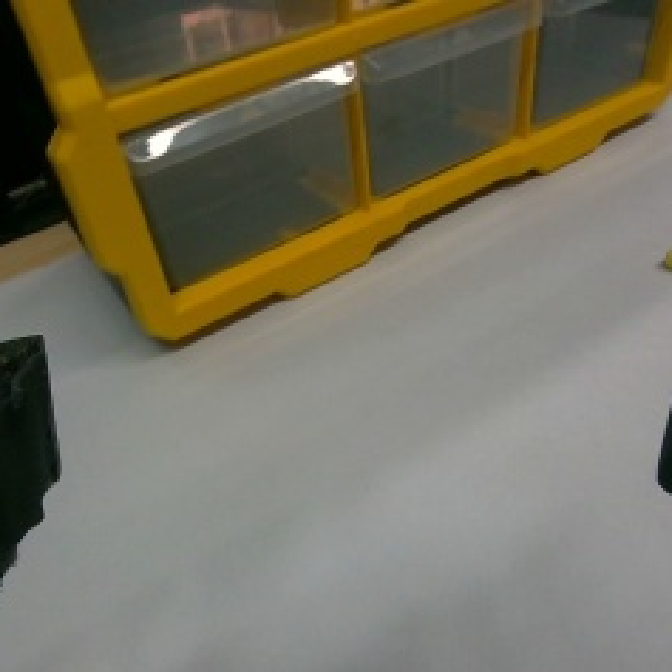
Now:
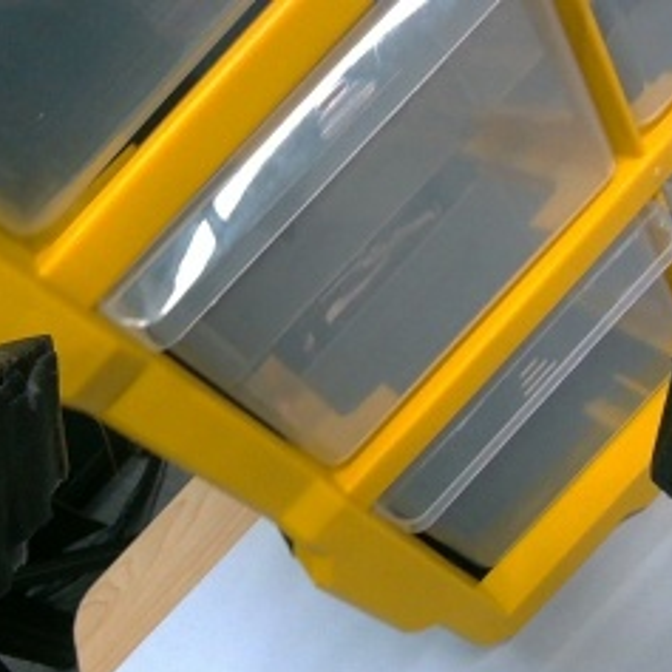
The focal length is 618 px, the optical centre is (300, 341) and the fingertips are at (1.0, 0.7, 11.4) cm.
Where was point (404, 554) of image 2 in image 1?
[126, 188]
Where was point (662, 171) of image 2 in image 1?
[358, 40]
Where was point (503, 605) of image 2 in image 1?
[176, 307]
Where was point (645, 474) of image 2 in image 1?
[295, 266]
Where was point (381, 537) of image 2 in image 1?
[116, 156]
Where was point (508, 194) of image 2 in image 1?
out of view
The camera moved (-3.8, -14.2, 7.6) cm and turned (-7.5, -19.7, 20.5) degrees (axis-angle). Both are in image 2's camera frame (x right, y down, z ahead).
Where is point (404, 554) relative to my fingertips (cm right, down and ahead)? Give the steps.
In image 1: (126, 188)
Lens distortion: small
Corrected for the turn = (126, 188) rotated by (7.5, 19.7, -20.5) degrees = (281, 143)
Shift in y = 143 − 554 = -411 px
Pixels from centre = 143 − 341 = -198 px
Depth = (focal length × move down − pixels from centre × move ahead) ÷ shift = (618 × (-14.2) − (-198) × 7.6) ÷ (-411) = (-8775.6 − (-1504.8)) ÷ (-411) = -7270.8 ÷ (-411) = 17.7 cm
Right of the camera = (x − centre x) × depth ÷ focal length = (404 − 300) × 17.7 ÷ 618 = 3.0 cm
Down from the camera = (y − centre y) × depth ÷ focal length = (554 − 341) × 17.7 ÷ 618 = 6.1 cm
Offset = (right, down, depth) − fingertips = (3.0, 6.1, 17.7) − (1.0, 0.7, 11.4) = (2.0, 5.4, 6.3) cm
Between the fingers? no
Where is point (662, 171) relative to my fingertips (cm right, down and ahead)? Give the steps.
In image 1: (358, 40)
Lens distortion: small
Corrected for the turn = (358, 40) rotated by (7.5, 19.7, -20.5) degrees = (450, -134)
Shift in y = -134 − 171 = -305 px
Pixels from centre = -134 − 341 = -475 px
Depth = (focal length × move down − pixels from centre × move ahead) ÷ shift = (618 × (-14.2) − (-475) × 7.6) ÷ (-305) = (-8775.6 − (-3610)) ÷ (-305) = -5165.6 ÷ (-305) = 16.9 cm
Right of the camera = (x − centre x) × depth ÷ focal length = (662 − 300) × 16.9 ÷ 618 = 9.9 cm
Down from the camera = (y − centre y) × depth ÷ focal length = (171 − 341) × 16.9 ÷ 618 = -4.6 cm
Offset = (right, down, depth) − fingertips = (9.9, -4.6, 16.9) − (1.0, 0.7, 11.4) = (8.9, -5.3, 5.5) cm
Between the fingers? no
